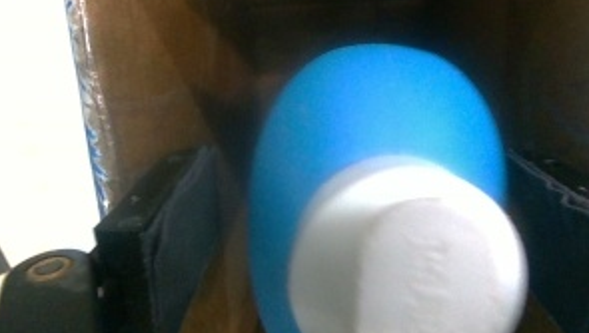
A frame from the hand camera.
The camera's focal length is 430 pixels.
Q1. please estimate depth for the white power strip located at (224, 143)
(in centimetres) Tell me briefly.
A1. I don't see any white power strip in this image.

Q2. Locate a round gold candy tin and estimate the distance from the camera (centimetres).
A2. I don't see any round gold candy tin in this image.

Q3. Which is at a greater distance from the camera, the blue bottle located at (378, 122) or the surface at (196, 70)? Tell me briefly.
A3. The surface at (196, 70), I'd say.

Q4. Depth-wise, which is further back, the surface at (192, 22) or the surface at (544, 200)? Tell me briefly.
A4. The surface at (192, 22) lies farther out.

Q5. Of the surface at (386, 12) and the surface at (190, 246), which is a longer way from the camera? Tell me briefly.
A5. The surface at (386, 12).

